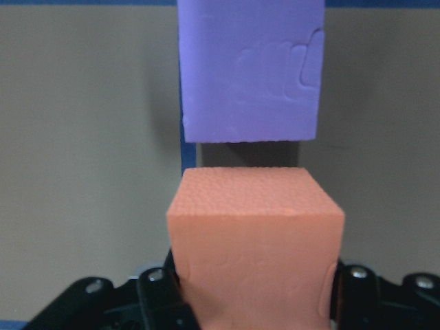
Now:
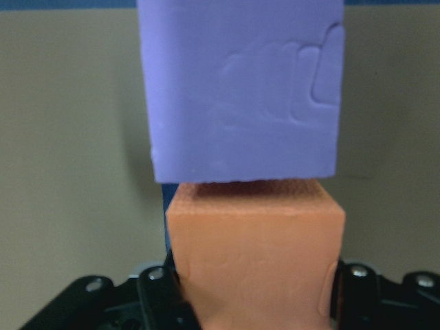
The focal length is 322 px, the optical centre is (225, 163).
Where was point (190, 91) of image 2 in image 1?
[213, 75]
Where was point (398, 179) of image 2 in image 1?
[371, 149]
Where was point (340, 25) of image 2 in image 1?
[321, 30]
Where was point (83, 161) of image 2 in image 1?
[117, 130]
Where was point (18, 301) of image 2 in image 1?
[59, 245]
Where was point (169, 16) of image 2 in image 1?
[200, 21]
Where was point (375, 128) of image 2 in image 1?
[354, 107]
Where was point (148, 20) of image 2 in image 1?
[185, 23]
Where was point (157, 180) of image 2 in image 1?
[186, 141]
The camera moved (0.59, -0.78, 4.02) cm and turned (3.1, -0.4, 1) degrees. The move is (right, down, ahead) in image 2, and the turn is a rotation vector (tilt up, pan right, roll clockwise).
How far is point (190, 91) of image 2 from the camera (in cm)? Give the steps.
Same point in image 1: (213, 75)
Lens distortion: small
Corrected for the turn = (213, 75) rotated by (-3.1, 0.4, -1) degrees = (214, 94)
Shift in x = 214 − 190 = 24 px
Pixels from centre = 214 − 225 = -11 px
Depth = (focal length × move right − pixels from centre × move ahead) / shift = (322 × 0.59 − (-11) × 4.02) / 24 = (189.98 − (-44.22)) / 24 = 234.2 / 24 = 9.8 cm
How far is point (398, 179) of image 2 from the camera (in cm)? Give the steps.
Same point in image 1: (371, 149)
Lens distortion: small
Corrected for the turn = (371, 149) rotated by (-3.1, 0.4, -1) degrees = (373, 164)
Shift in x = 373 − 398 = -25 px
Pixels from centre = 373 − 225 = 148 px
Depth = (focal length × move right − pixels from centre × move ahead) / shift = (322 × 0.59 − 148 × 4.02) / (-25) = (189.98 − 594.96) / (-25) = -404.98 / (-25) = 16.2 cm
